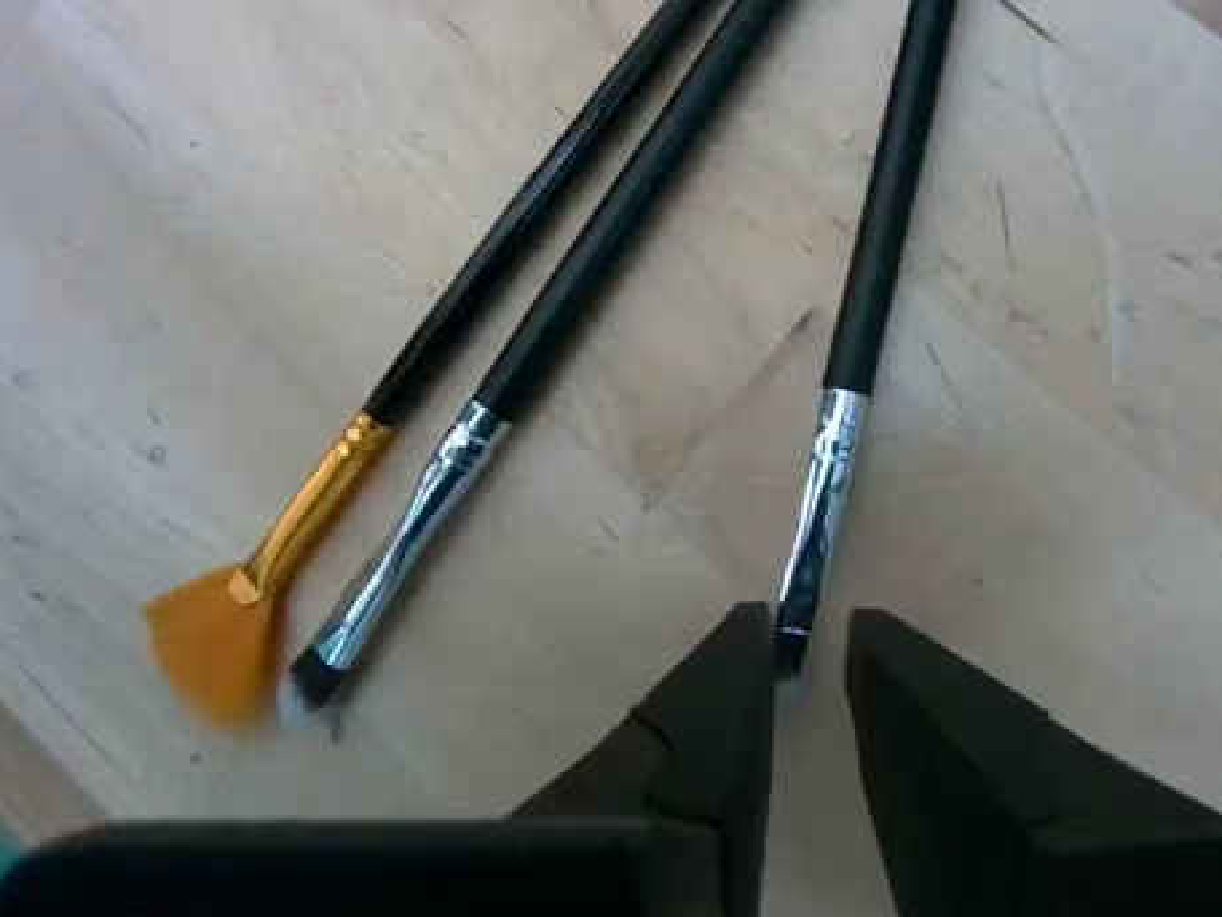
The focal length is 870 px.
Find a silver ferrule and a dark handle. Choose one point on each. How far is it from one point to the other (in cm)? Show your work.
Silver ferrule: pixel (472, 438), depth ≈ 11.8 cm
Dark handle: pixel (507, 242), depth ≈ 11.9 cm
Difference in the image plane ≈ 2.7 cm
Depth difference = 11.9 - 11.8 = 0.1 cm
Distance = sqrt(difference in the image plane^2 + depth difference^2) = sqrt(2.7^2 + 0.1^2) = 2.7 cm
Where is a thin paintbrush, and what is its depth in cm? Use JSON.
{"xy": [556, 320], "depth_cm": 11.7}
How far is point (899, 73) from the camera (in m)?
0.111
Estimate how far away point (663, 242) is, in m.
0.118
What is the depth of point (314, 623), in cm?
12.4
